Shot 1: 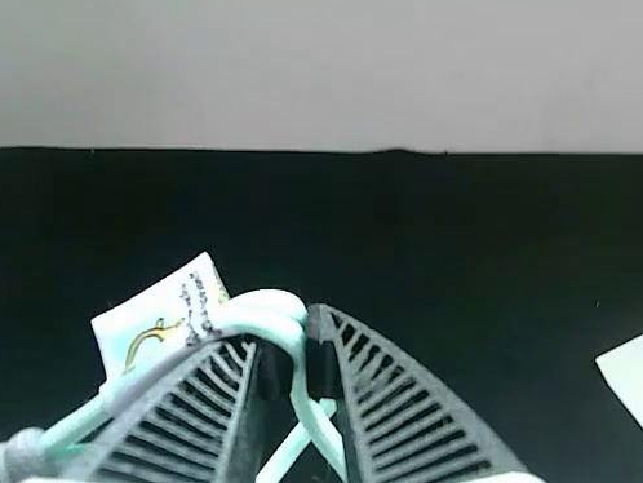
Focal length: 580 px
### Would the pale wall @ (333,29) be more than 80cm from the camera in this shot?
No

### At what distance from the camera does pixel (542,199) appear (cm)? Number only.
57.0

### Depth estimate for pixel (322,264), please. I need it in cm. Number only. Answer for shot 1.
51.7

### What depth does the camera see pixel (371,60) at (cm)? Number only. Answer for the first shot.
51.4

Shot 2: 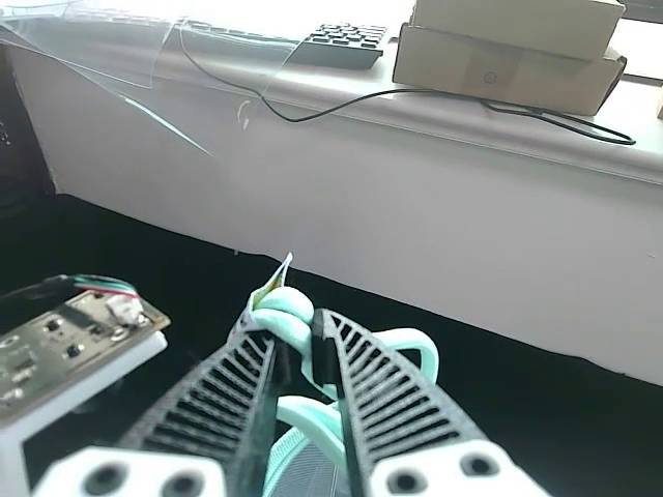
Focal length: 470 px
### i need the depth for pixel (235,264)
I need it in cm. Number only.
71.1

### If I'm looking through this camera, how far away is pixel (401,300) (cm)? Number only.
63.7

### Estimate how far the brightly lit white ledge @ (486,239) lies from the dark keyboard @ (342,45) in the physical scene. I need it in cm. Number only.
26.0

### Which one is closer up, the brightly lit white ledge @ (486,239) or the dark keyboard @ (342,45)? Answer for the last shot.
dark keyboard

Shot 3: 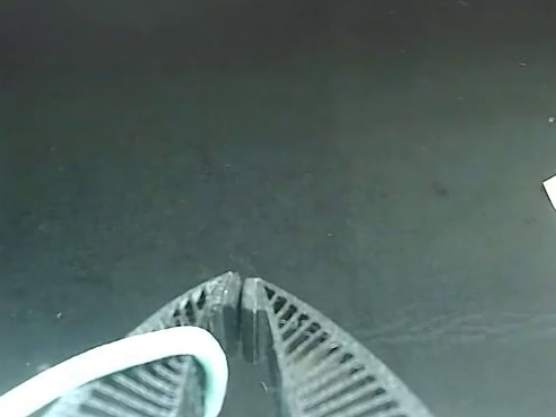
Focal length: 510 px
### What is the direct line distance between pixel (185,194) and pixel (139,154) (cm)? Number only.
4.6

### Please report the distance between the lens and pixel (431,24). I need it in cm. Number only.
39.8

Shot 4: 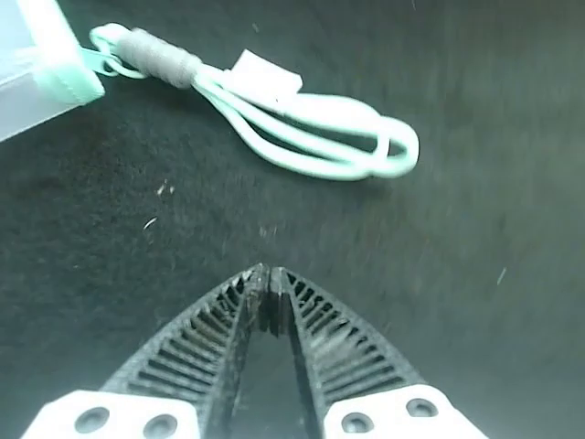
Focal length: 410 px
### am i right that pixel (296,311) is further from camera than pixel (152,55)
No

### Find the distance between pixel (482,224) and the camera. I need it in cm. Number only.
19.8

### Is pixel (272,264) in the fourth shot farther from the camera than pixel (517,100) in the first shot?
No

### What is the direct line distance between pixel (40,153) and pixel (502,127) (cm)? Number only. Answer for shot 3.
33.3

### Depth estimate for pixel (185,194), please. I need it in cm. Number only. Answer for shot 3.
35.4

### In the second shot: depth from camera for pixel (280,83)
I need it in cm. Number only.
47.3

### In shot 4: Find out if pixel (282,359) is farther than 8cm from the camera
Yes

